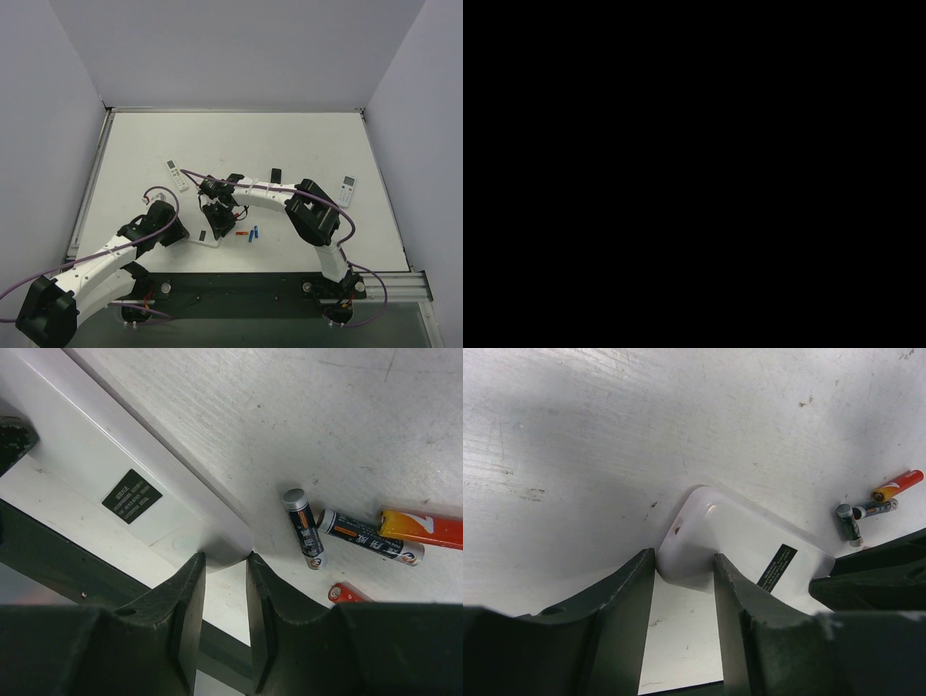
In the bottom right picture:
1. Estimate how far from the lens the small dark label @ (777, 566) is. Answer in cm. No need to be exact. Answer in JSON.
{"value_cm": 18}
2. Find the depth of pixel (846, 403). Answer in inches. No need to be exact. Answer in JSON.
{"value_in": 7}
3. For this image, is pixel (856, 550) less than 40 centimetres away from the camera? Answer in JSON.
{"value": true}
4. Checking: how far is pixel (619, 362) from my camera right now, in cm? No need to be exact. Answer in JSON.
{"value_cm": 11}
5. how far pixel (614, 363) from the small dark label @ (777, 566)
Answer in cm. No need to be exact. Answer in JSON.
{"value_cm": 14}
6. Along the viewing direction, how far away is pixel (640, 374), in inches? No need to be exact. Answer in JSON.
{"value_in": 5}
